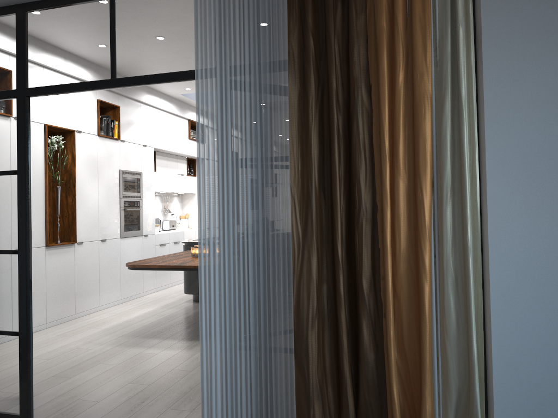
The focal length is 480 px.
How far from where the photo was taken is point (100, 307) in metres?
6.57

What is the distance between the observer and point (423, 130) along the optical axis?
210 centimetres

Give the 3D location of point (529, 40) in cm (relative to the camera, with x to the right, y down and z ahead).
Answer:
(109, -68, 210)

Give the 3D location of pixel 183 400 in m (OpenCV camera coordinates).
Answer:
(-0.67, 1.44, 3.41)

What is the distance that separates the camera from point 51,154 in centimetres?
589

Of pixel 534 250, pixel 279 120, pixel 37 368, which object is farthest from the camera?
pixel 37 368

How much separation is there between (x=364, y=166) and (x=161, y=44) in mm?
1480

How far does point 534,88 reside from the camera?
2089 mm

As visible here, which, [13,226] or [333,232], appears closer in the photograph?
[333,232]

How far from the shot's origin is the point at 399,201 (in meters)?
2.14

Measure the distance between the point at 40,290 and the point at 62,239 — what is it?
0.81 metres

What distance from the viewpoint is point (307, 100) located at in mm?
2203

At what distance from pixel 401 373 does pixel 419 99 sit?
1.21 m

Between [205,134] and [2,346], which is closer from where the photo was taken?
[205,134]

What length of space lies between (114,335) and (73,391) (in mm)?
1626

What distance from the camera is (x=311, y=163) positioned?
2.18 m

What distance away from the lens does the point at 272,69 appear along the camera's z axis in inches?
92.9

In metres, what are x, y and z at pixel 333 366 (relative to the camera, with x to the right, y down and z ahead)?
(0.25, 0.76, 2.17)

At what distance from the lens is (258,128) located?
2.38 meters

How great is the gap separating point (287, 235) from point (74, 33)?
1.91 metres

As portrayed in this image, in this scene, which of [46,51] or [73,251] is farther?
[73,251]

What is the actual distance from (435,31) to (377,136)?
532mm

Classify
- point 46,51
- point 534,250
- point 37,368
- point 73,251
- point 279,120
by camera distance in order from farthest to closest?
point 73,251 → point 37,368 → point 46,51 → point 279,120 → point 534,250
